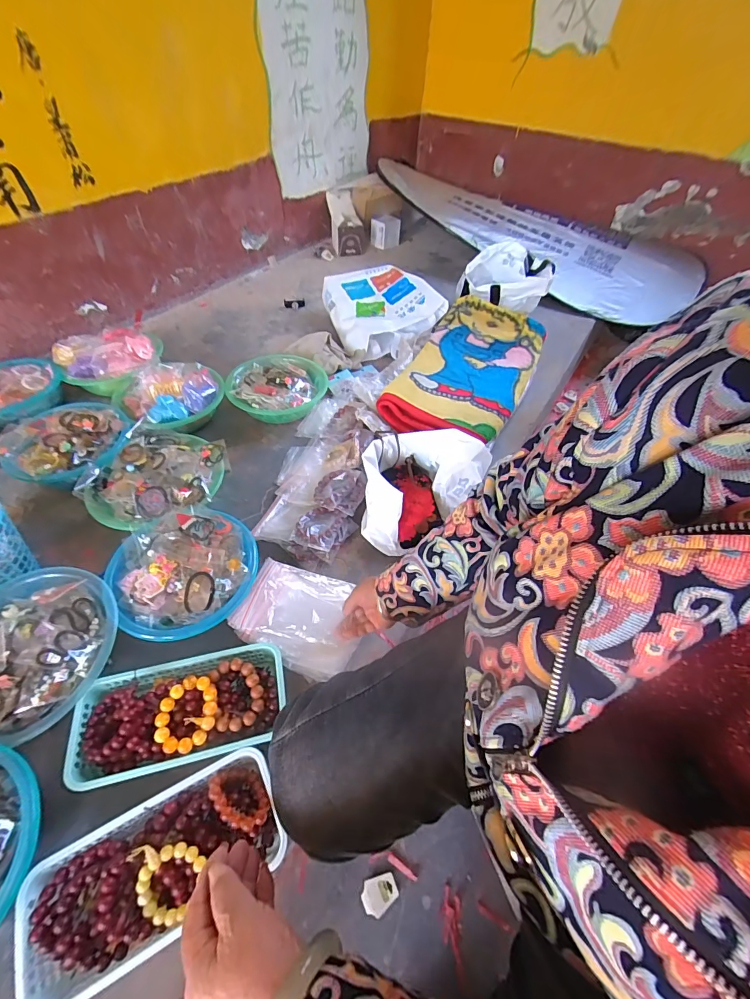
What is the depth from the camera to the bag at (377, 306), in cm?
123.1
